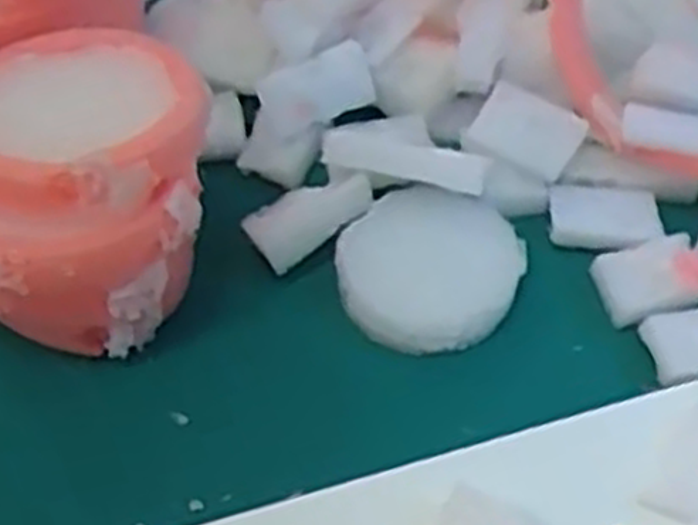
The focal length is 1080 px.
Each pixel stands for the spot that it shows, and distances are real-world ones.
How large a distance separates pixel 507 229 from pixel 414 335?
0.206ft

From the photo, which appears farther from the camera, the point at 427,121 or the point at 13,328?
the point at 427,121

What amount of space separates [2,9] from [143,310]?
15.3 cm

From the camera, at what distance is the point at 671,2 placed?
55.6 cm

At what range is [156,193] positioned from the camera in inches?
15.94

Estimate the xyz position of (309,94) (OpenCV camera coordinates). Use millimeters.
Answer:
(-19, -81, 526)

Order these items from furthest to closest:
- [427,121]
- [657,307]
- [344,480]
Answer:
[427,121] > [657,307] > [344,480]

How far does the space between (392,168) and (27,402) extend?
0.191m

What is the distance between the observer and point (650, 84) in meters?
0.499

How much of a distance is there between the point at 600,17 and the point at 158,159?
0.240 m

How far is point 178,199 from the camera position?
1.345 ft

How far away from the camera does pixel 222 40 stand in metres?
0.539

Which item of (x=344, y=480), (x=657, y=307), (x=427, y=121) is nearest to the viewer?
(x=344, y=480)

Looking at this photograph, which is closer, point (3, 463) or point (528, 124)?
point (3, 463)

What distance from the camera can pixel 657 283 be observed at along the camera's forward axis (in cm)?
46.6

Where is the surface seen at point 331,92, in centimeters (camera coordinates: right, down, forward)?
(-0.9, -8.1, 52.6)

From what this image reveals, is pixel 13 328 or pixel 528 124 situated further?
pixel 528 124

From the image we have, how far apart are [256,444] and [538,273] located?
153 mm

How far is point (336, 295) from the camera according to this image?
47.8 centimetres

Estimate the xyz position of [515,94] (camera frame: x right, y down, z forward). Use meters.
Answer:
(0.077, -0.078, 0.512)

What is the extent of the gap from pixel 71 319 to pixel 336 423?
0.378 feet

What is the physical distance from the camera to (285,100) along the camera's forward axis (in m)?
0.529

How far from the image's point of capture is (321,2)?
1.753 ft
